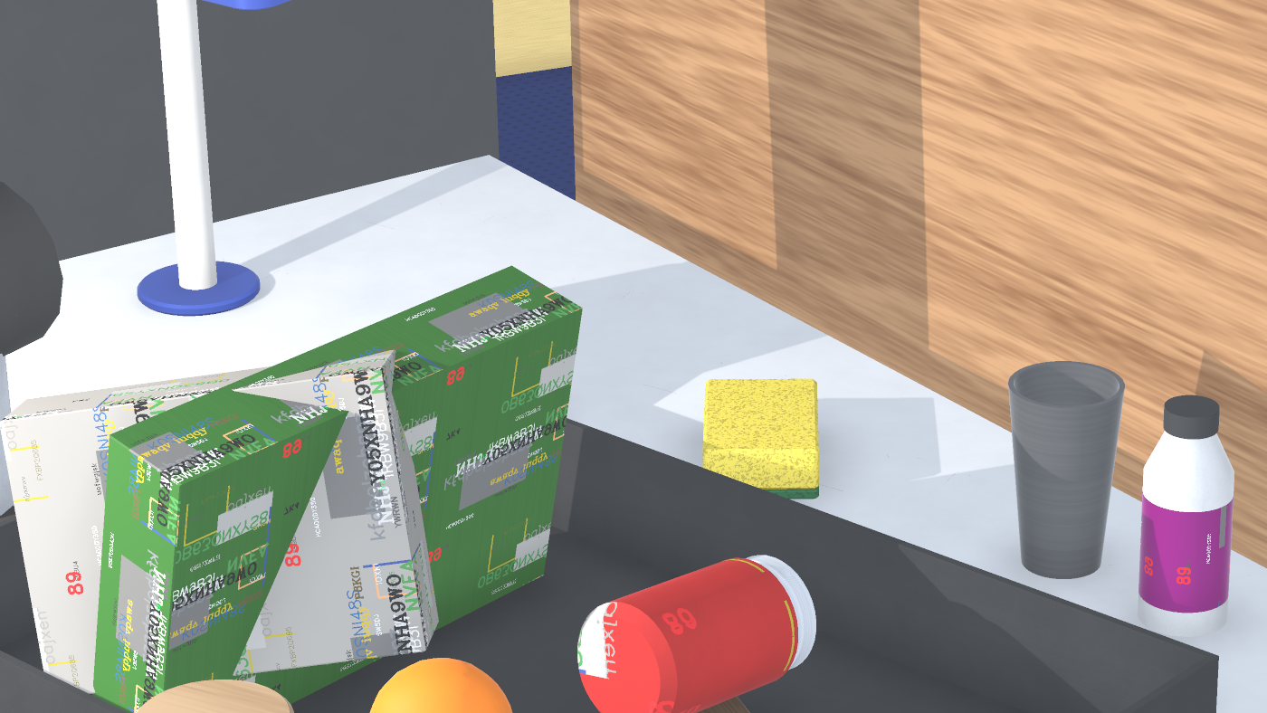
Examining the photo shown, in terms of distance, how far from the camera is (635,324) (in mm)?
2386

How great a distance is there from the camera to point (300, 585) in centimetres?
184.7

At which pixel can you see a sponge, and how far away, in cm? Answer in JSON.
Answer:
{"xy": [764, 433], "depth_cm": 214.3}

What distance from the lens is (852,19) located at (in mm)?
2398

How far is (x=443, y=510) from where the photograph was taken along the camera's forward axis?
1.936 meters

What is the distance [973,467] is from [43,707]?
2.093 feet

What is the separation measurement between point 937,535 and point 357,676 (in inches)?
14.53

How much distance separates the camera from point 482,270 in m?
2.480

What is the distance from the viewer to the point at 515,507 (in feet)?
6.522

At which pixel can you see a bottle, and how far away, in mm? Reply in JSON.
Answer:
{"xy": [1186, 523], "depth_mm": 1936}

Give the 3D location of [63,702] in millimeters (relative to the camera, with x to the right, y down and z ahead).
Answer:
(-288, 175, 1786)

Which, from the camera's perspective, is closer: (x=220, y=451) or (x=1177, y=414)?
(x=220, y=451)

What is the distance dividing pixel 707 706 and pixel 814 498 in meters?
0.344

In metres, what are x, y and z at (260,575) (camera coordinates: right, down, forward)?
(-0.194, 0.114, 1.836)

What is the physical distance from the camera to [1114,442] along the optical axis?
2005 mm

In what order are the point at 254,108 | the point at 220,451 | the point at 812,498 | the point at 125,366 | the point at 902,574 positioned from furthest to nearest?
the point at 254,108 > the point at 125,366 > the point at 812,498 > the point at 902,574 > the point at 220,451

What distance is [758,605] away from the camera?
1.822 meters

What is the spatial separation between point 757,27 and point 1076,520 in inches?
23.85

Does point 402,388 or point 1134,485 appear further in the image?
point 1134,485
